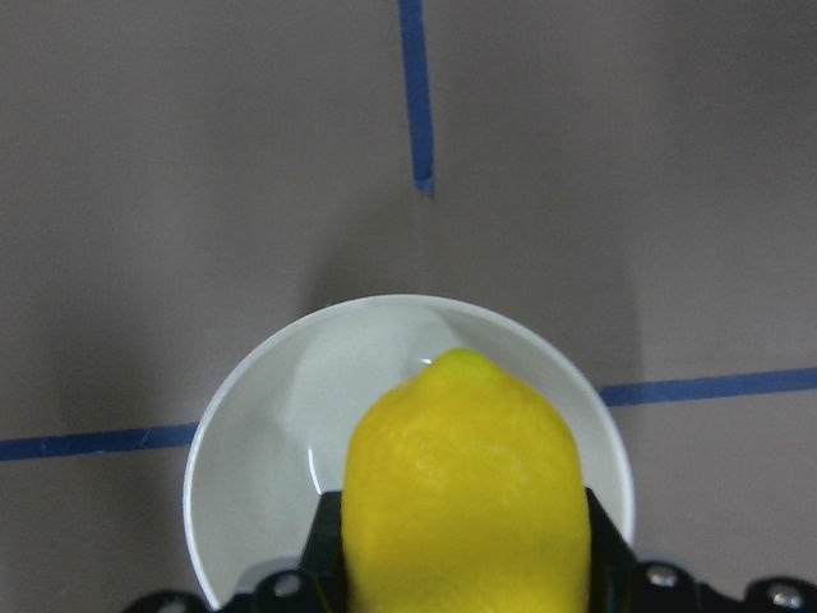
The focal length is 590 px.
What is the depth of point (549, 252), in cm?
26.0
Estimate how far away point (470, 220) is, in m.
0.259
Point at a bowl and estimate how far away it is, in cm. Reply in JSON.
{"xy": [268, 450], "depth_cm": 24.8}
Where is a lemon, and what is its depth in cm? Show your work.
Position in the image: (466, 520)
Endpoints: (345, 480), (582, 480)
Apparent span = 582 - 345 = 237 px
True span ≈ 5.7 cm
Distance from the camera = focal length · true span / apparent span = 590 · 5.7 / 237 = 14.2 cm
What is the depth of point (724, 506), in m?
0.276
